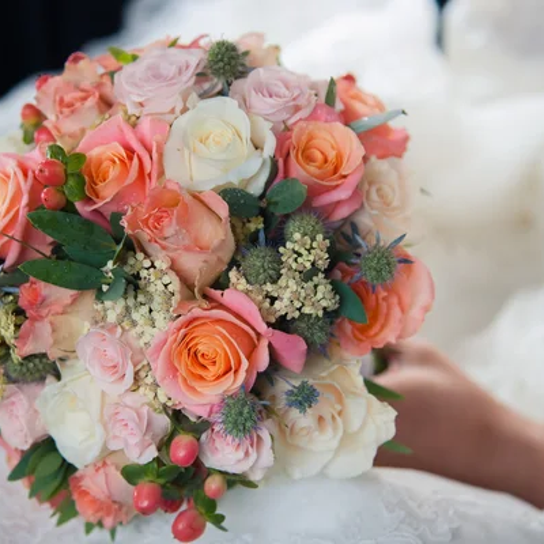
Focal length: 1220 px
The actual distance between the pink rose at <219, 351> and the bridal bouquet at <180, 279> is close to 4.1 centimeters.
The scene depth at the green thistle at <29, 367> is 61.9 centimeters.
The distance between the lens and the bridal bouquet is 57.6 centimeters.
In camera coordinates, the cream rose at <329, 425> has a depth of 60.4 centimeters.
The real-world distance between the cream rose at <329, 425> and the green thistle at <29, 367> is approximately 15.4 centimeters.
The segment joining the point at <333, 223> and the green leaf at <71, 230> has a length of 13.0 centimeters.
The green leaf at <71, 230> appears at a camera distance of 57.4 centimeters.
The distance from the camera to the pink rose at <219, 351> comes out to 55.9 centimeters.
